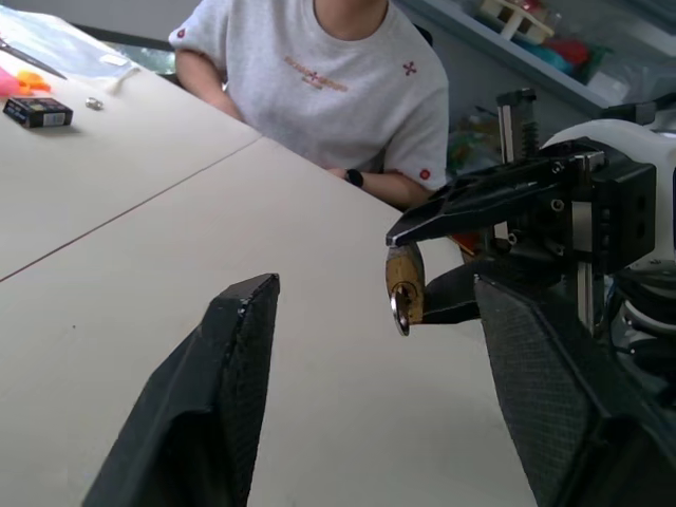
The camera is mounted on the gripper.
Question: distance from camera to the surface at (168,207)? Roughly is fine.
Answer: 369 millimetres

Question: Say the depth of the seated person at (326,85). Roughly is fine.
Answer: 758 millimetres

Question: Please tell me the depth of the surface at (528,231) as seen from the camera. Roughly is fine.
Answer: 174 millimetres

